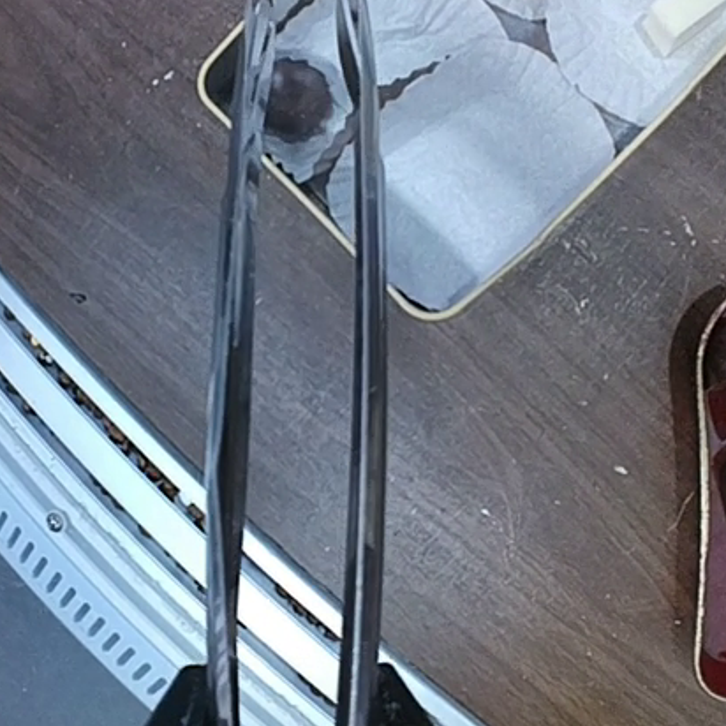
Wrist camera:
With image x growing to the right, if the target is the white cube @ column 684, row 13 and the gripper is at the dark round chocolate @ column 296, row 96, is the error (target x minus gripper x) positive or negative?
positive
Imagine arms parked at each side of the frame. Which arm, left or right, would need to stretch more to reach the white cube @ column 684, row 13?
left
